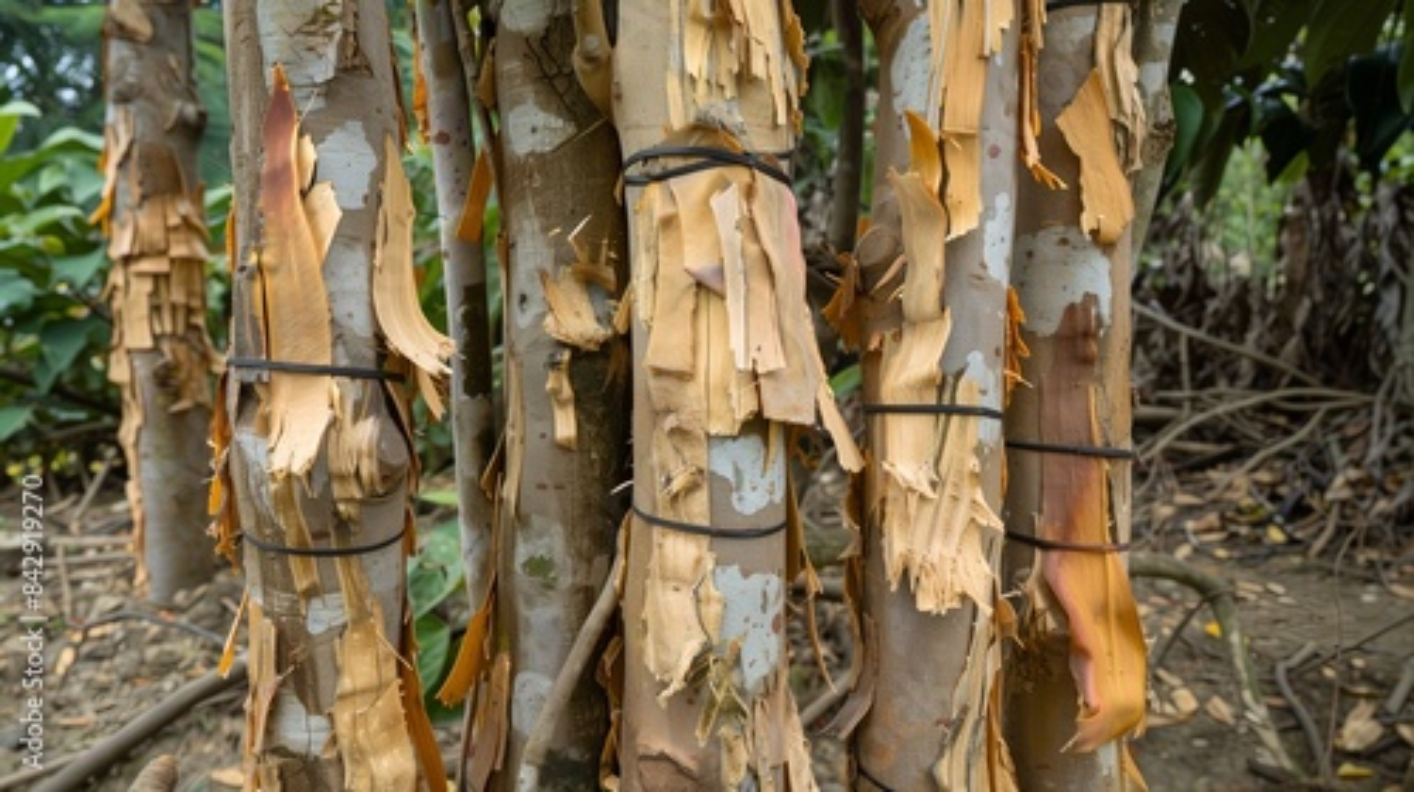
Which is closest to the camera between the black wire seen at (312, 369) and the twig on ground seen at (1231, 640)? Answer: black wire
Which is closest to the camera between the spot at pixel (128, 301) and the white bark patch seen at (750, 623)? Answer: white bark patch seen at (750, 623)
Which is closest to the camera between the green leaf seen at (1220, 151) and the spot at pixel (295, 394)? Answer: spot at pixel (295, 394)
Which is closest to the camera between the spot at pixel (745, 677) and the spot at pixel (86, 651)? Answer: spot at pixel (745, 677)
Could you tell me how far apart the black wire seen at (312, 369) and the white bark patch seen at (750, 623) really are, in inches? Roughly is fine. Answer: 13
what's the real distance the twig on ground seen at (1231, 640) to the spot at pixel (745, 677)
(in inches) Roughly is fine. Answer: 28
